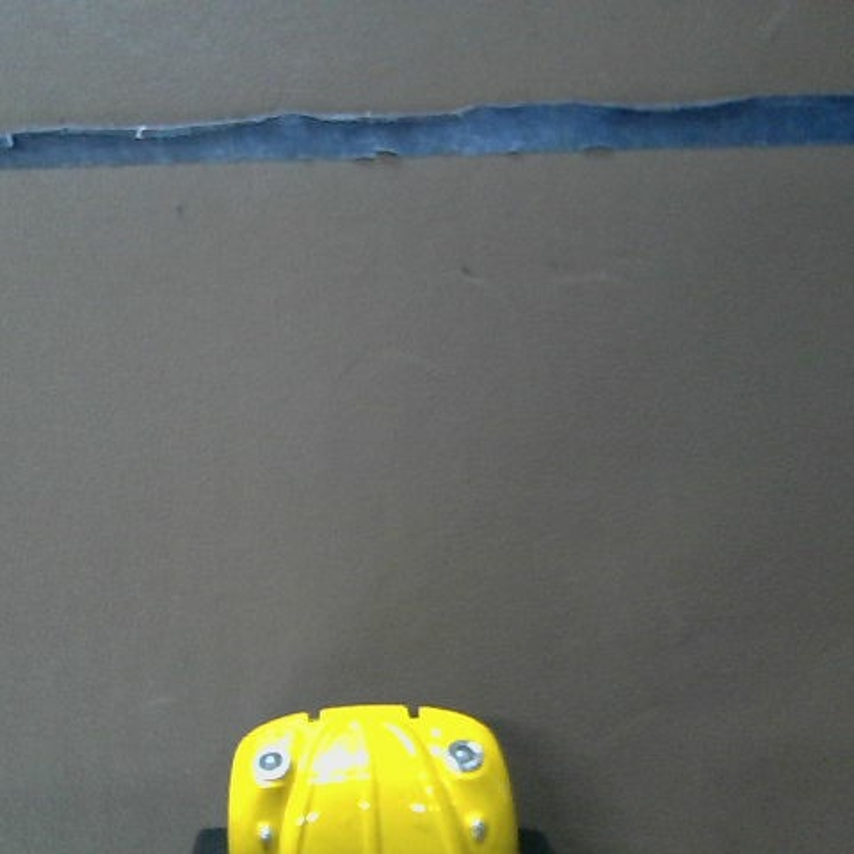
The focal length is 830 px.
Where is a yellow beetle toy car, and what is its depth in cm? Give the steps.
Position in the image: (351, 778)
Endpoints: (230, 779), (507, 779)
Size in the image = 507 - 230 = 277 px
Physical size ≈ 4.3 cm
Depth = focal length × physical size / size in the image = 830 × 4.3 / 277 = 12.9 cm
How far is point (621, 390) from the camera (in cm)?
16.0
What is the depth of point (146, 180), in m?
0.17
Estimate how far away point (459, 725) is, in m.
0.13
